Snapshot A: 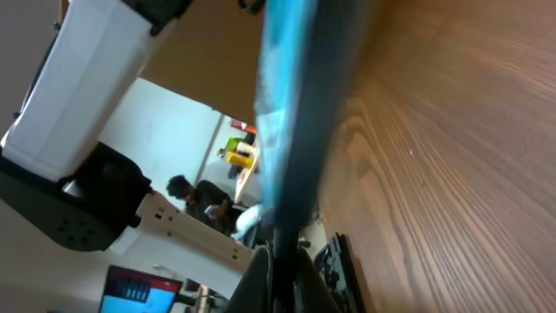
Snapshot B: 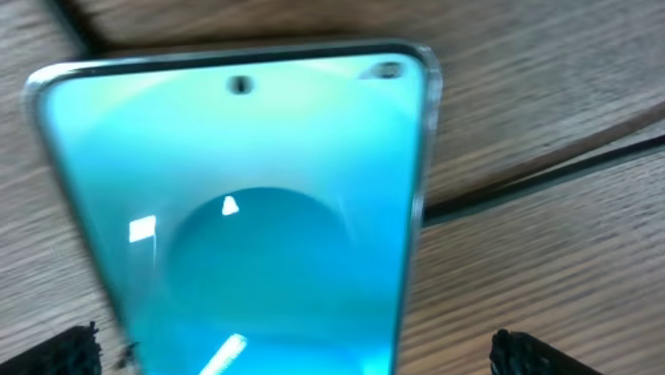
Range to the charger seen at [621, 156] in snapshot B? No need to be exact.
Around 12 centimeters.
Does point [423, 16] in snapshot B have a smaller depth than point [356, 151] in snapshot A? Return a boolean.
True
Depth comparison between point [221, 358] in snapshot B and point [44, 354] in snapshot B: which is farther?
Point [221, 358] in snapshot B.
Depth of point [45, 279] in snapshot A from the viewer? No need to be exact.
Around 258 centimeters.
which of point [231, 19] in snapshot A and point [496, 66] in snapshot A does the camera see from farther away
Point [231, 19] in snapshot A.
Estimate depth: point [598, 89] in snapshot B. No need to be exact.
Around 11 centimeters.
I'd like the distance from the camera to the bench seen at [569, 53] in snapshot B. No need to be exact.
Around 10 centimeters.
